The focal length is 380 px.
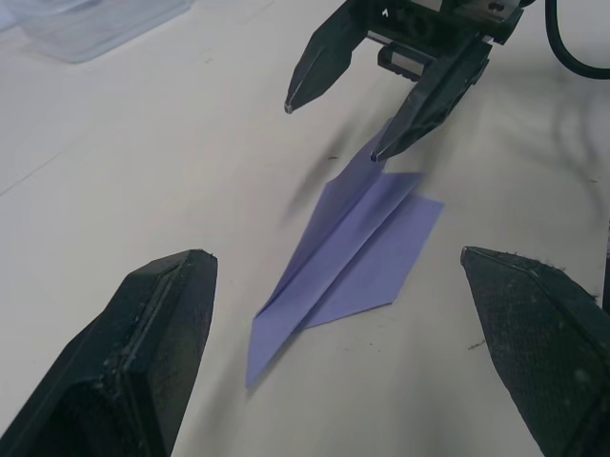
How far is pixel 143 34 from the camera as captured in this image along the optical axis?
0.462 m

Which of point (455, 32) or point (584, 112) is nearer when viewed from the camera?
point (455, 32)

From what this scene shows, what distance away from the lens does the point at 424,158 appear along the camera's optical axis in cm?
23.9

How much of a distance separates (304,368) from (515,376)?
0.342 ft

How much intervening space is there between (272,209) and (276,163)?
0.044 m

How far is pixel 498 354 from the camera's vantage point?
8.5 centimetres

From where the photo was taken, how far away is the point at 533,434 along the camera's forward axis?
2.83 inches

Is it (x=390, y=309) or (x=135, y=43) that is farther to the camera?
(x=135, y=43)

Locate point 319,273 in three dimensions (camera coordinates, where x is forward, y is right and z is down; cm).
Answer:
(19.4, 0.7, 2.4)

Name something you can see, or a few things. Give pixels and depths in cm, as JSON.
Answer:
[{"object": "plane", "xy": [354, 248], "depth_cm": 20.0}]

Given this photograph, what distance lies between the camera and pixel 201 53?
40.3cm

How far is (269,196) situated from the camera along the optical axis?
237 millimetres

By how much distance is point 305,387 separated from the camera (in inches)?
6.34

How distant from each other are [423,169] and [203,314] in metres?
0.184

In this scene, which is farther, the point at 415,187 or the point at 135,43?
the point at 135,43

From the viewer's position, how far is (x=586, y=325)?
2.38 inches

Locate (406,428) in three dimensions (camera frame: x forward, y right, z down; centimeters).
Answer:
(14.3, 3.9, 7.7)

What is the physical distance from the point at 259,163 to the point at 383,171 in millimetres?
85
